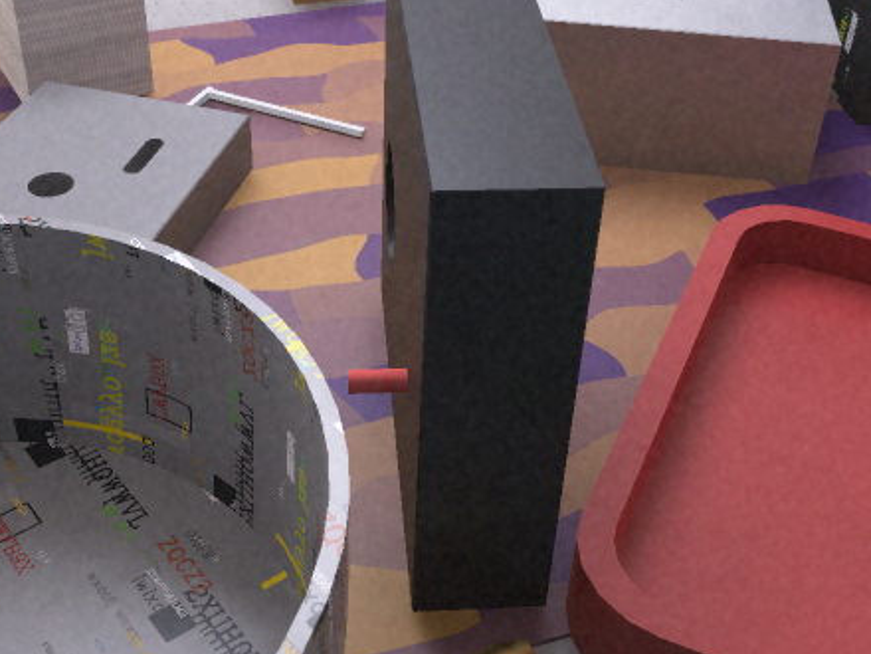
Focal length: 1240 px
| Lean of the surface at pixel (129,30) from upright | 0° |
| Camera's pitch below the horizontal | 39° |
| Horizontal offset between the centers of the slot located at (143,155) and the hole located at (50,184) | 0.03 m |
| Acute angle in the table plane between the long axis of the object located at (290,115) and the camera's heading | 69° |
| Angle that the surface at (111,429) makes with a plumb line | 5° |
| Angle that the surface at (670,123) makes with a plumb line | 0° |
